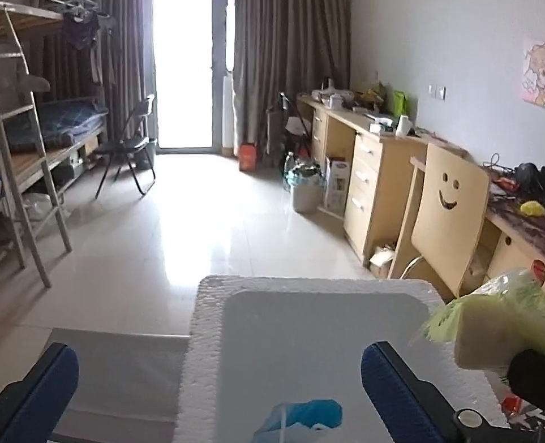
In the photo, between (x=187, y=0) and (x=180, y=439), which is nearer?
(x=180, y=439)

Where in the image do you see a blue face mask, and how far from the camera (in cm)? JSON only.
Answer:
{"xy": [294, 422], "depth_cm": 18.6}

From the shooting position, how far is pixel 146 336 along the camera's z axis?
37.6cm

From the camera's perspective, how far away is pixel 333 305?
0.229 metres

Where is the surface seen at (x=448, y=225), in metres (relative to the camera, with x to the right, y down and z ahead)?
(0.610, 0.005, 1.096)

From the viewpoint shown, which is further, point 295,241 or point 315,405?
point 295,241

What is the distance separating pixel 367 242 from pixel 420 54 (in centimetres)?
138.7

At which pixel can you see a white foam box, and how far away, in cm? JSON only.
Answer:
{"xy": [318, 287], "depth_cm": 23.1}

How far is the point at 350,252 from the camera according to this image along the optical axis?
2110 mm

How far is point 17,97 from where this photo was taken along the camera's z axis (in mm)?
1355

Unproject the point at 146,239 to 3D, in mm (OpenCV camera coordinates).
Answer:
(-764, 103, 2025)

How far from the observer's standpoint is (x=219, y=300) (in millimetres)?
209

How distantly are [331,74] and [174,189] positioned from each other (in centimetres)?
201.1

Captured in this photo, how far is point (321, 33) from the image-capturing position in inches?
126.57

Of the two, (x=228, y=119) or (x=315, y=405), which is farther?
(x=228, y=119)

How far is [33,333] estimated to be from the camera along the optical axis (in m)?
1.194

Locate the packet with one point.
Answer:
(527, 330)

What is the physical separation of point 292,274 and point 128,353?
154.1 cm

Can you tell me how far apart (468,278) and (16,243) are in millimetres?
2105

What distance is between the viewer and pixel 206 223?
229.0 cm
